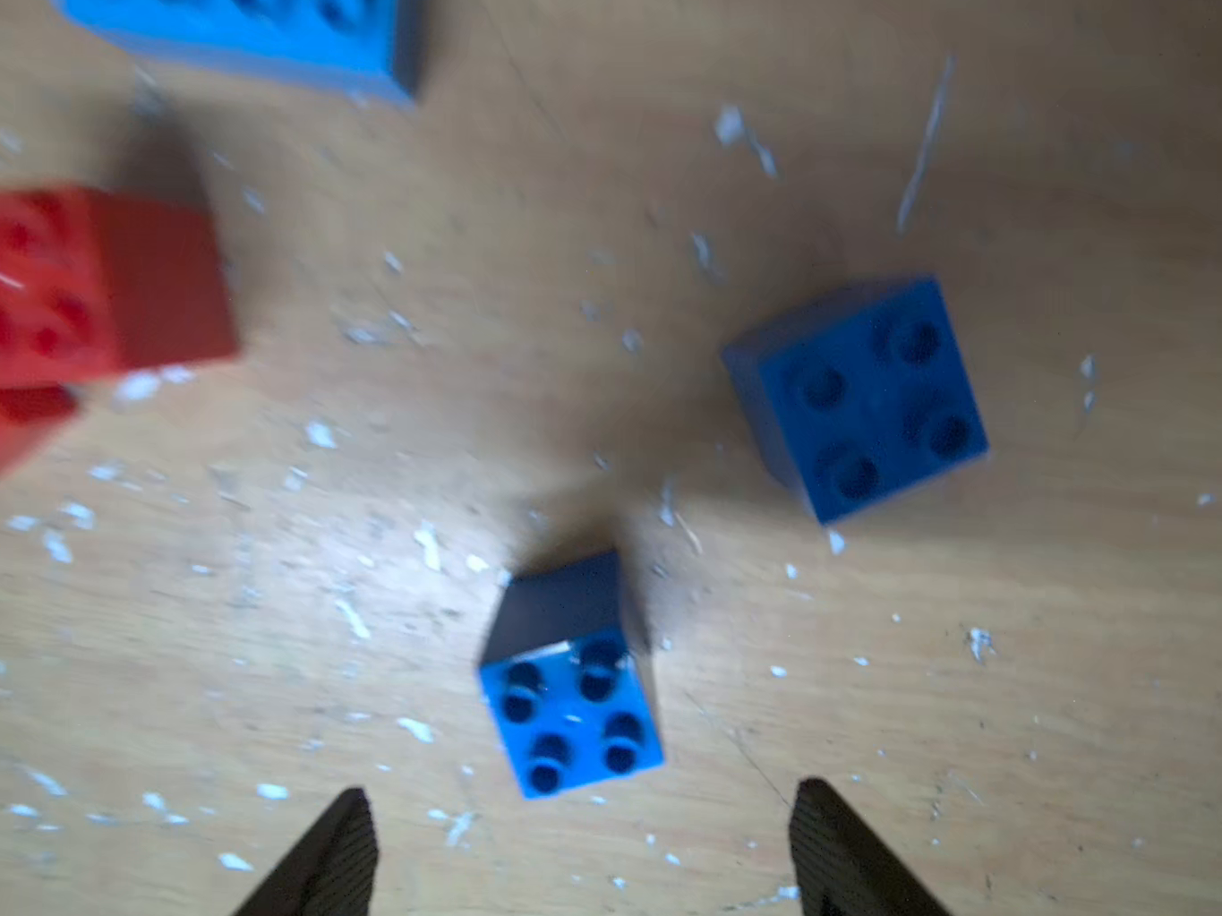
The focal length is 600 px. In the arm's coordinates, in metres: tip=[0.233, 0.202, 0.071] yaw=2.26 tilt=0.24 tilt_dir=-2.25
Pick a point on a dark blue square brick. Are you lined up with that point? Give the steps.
Dark blue square brick: at (567, 682)
Where the gripper would land: (577, 710)
Error right in the picture ≈ -0.002 m
Error up in the picture ≈ 0.005 m
Picture right, in the arm's axes = (cos(yaw), sin(yaw)) = (cos(2.26), sin(2.26)) = (-0.636, 0.772)
Picture up, in the arm's axes = (-sin(yaw), cos(yaw)) = (-0.772, -0.636)
Move = error right × picture right + error up × picture up = -0.002 × (-0.636, 0.772) + 0.005 × (-0.772, -0.636) = (-0.003, -0.005) m
New position = tip + move = (0.233, 0.202) + (-0.003, -0.005) = (0.230, 0.197) m
Distance to move = √((-0.003)² + (-0.005)²) = 0.006 m
Lined up (within 0.02 m)? 0.006 < 0.02, so yes
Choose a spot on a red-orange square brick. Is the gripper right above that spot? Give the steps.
Red-orange square brick: at (77, 279)
Where the gripper would land: (577, 710)
Error right in the picture ≈ -0.090 m
Error up in the picture ≈ 0.078 m
Picture right, in the arm's axes = (cos(yaw), sin(yaw)) = (cos(2.26), sin(2.26)) = (-0.636, 0.772)
Picture up, in the arm's axes = (-sin(yaw), cos(yaw)) = (-0.772, -0.636)
Move = error right × picture right + error up × picture up = -0.090 × (-0.636, 0.772) + 0.078 × (-0.772, -0.636) = (-0.003, -0.119) m
New position = tip + move = (0.233, 0.202) + (-0.003, -0.119) = (0.230, 0.083) m
Distance to move = √((-0.003)² + (-0.119)²) = 0.119 m
Lined up (within 0.02 m)? 0.119 ≥ 0.02, so no
